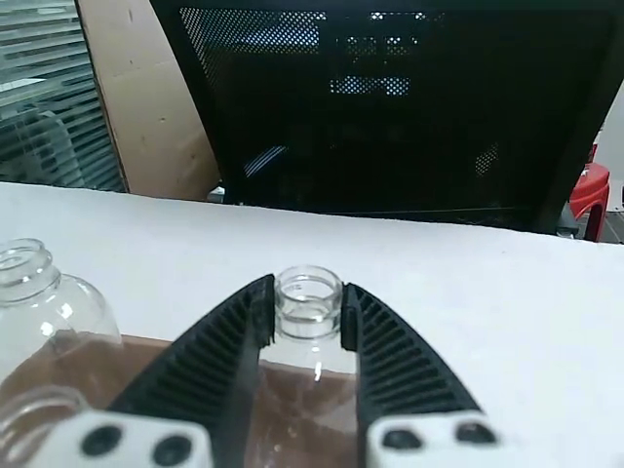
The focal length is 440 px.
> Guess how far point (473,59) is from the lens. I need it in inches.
About 14.8 in.
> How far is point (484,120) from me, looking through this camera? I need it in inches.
16.3 in, roughly.
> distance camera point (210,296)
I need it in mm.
294 mm.
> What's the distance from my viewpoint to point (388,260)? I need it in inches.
Approximately 12.8 in.
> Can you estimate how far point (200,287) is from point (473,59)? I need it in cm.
Just about 29.2 cm.
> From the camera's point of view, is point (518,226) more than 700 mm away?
No.
